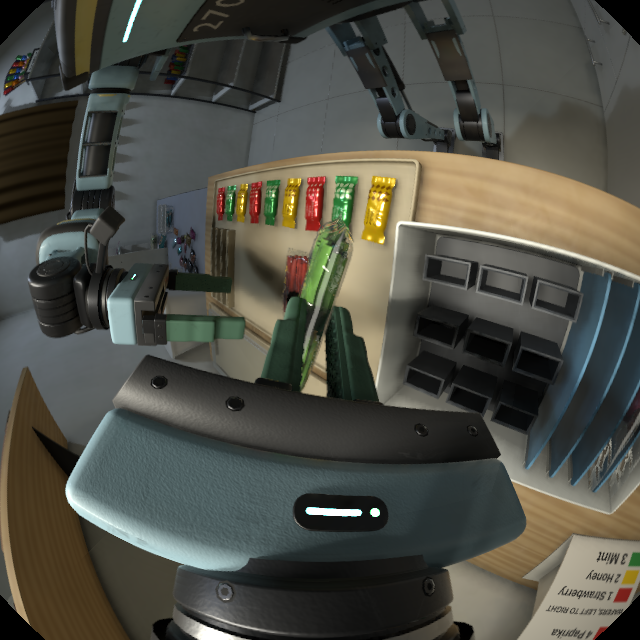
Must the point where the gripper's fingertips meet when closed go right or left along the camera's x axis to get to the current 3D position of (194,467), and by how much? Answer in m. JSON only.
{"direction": "left", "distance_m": 0.022}

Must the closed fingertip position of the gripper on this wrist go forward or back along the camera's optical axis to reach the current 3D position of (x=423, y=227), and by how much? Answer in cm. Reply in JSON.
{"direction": "forward", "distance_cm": 2.9}

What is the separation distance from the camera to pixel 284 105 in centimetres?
137.0

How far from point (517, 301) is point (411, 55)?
1468 mm

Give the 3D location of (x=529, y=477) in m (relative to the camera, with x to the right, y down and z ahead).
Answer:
(0.190, 0.142, 0.142)

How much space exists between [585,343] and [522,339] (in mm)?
67

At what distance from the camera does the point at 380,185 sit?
0.274 metres

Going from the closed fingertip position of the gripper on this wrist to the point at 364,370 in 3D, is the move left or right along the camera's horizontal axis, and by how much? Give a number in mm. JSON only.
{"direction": "right", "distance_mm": 20}

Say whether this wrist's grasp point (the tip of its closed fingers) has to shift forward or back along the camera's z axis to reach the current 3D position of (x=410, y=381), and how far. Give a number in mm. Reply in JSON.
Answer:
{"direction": "forward", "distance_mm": 112}

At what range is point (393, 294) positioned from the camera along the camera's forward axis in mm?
206

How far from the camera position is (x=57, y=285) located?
14.8 cm

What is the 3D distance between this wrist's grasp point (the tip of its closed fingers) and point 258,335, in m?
0.430

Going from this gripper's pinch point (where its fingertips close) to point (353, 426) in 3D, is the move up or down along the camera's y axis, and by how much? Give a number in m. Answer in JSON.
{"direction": "down", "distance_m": 0.029}

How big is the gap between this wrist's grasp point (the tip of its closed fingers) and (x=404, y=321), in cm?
12.2

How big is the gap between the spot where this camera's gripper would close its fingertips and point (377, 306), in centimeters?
19.3

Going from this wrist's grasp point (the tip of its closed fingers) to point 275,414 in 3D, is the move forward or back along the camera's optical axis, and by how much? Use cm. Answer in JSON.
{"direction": "back", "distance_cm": 9.5}

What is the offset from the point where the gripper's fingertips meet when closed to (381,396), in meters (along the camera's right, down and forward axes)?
(0.066, 0.082, 0.099)

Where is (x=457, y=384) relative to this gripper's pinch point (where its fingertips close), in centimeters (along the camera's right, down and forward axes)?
(13.7, 6.6, 6.7)

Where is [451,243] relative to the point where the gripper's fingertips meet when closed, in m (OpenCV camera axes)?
(0.143, -0.080, 0.087)

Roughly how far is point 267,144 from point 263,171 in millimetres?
1589
